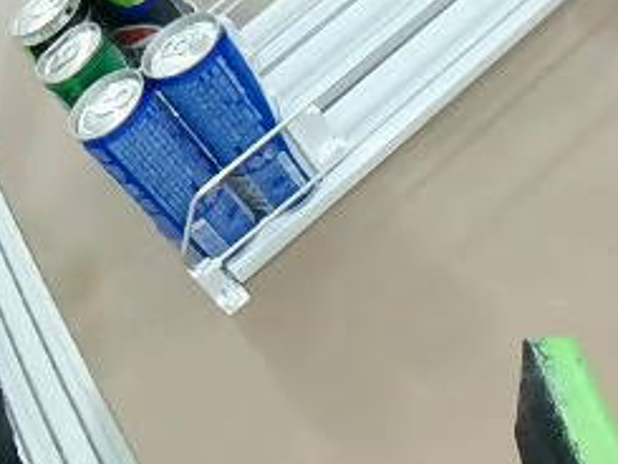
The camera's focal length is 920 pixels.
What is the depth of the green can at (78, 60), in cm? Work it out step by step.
Actual span ~ 4.9 cm
Edges: (44, 85), (109, 40)
Span in the image = sqrt((109 - 44)**2 + (85 - 40)**2) = 79 px
Distance from the camera = focal length * actual span / span in the image = 920 * 4.9 / 79 = 57.1 cm
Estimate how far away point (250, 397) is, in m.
0.506
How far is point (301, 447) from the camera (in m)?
0.470
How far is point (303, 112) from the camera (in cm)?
57.8
